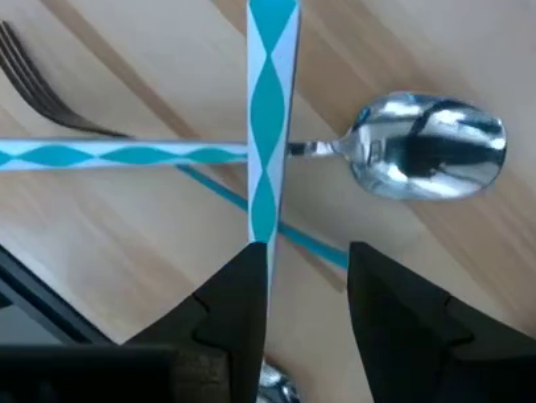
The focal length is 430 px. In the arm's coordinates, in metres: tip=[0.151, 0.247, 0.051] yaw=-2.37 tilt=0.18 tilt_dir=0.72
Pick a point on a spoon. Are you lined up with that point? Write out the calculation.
Spoon: pixel (423, 146)
Where the gripper would land: (324, 185)
Offset right in the image ≈ 0.032 m
Offset up in the image ≈ 0.017 m
Image right, in the arm's axes = (cos(yaw), sin(yaw)) = (cos(-2.37), sin(-2.37)) = (-0.717, -0.697)
Image up, in the arm's axes = (-sin(yaw), cos(yaw)) = (0.697, -0.717)
Move = offset right × image right + offset up × image up = 0.032 × (-0.717, -0.697) + 0.017 × (0.697, -0.717) = (-0.011, -0.034) m
Target = tip + move = (0.151, 0.247) + (-0.011, -0.034) = (0.140, 0.213) m
Distance to move = √((-0.011)² + (-0.034)²) = 0.036 m
Lined up (within 0.02 m)? 0.036 ≥ 0.02, so no
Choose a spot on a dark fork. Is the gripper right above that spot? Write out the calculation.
Dark fork: pixel (23, 74)
Where the gripper would land: (324, 185)
Offset right in the image ≈ -0.114 m
Offset up in the image ≈ 0.038 m
Image right, in the arm's axes = (cos(yaw), sin(yaw)) = (cos(-2.37), sin(-2.37)) = (-0.717, -0.697)
Image up, in the arm's axes = (-sin(yaw), cos(yaw)) = (0.697, -0.717)
Move = offset right × image right + offset up × image up = -0.114 × (-0.717, -0.697) + 0.038 × (0.697, -0.717) = (0.108, 0.052) m
Target = tip + move = (0.151, 0.247) + (0.108, 0.052) = (0.259, 0.299) m
Distance to move = √(0.108² + 0.052²) = 0.120 m
Lined up (within 0.02 m)? 0.120 ≥ 0.02, so no
